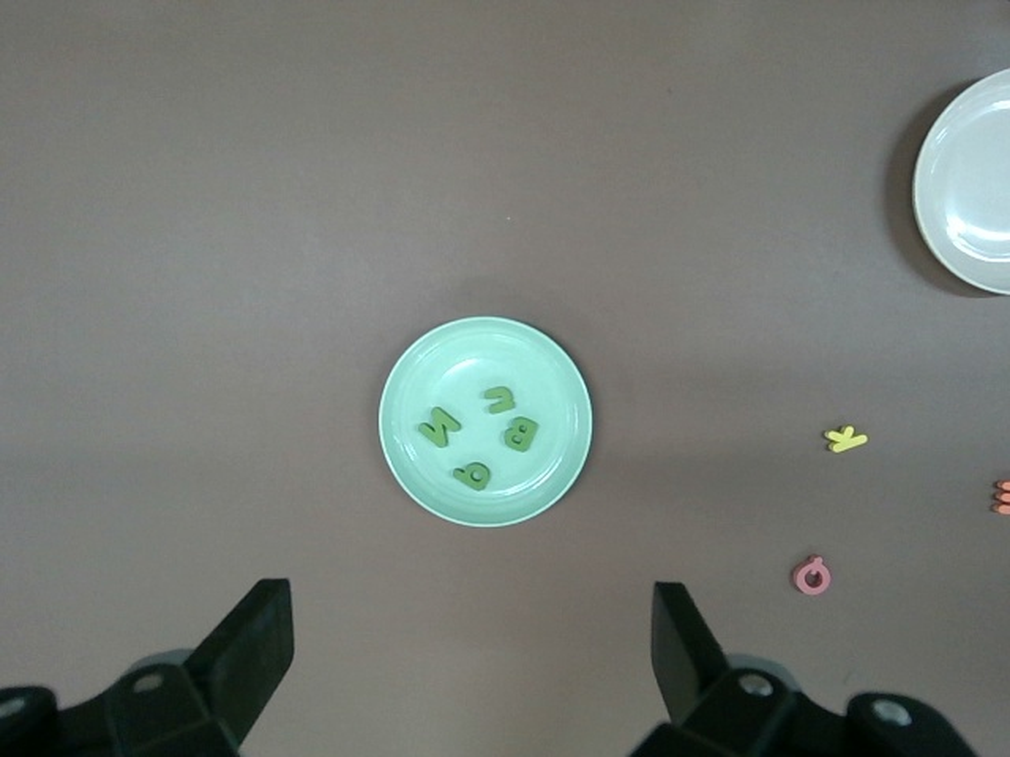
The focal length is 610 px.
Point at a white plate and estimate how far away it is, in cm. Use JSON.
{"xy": [971, 180], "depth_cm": 54.9}
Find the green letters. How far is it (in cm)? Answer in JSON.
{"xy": [523, 431], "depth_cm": 58.9}
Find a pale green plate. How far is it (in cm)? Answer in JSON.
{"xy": [412, 475], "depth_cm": 58.9}
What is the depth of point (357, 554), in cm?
61.7
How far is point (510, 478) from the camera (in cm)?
59.5
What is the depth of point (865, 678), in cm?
61.5
